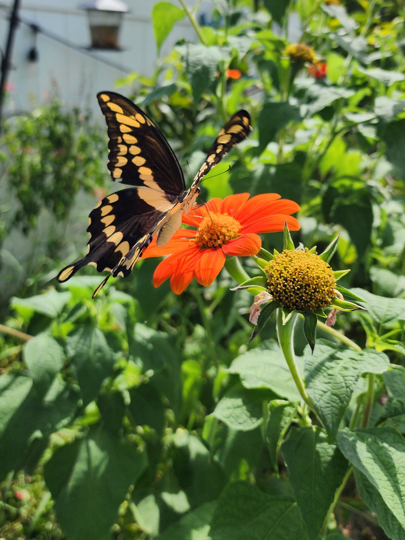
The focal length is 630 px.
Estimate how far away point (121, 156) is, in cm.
28.7
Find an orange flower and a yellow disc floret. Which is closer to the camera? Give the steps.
Orange flower: at (220, 236), depth ≈ 24.2 cm
Yellow disc floret: at (301, 281), depth ≈ 20.0 cm
Depths: 20.0 < 24.2
Answer: yellow disc floret
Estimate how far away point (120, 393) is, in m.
0.325
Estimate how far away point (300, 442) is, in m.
0.228
